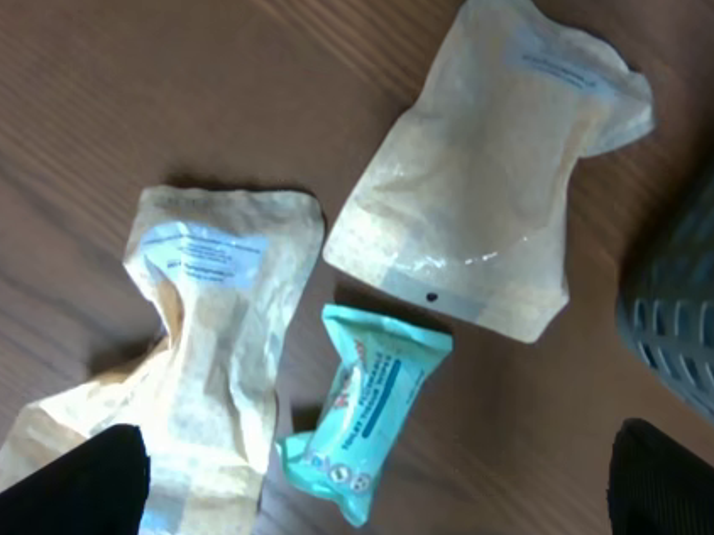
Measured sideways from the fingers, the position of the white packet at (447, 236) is 2.4 inches to the right.
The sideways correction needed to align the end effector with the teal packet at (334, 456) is 0.3 inches to the left.
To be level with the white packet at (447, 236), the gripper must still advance 9.5 inches.
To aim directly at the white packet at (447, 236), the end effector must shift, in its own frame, down.
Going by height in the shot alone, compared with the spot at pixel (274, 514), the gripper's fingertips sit higher.
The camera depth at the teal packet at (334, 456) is 12.8 inches.
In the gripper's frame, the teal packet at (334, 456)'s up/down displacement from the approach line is 6.9 inches down.
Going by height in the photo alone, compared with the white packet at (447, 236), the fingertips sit lower.
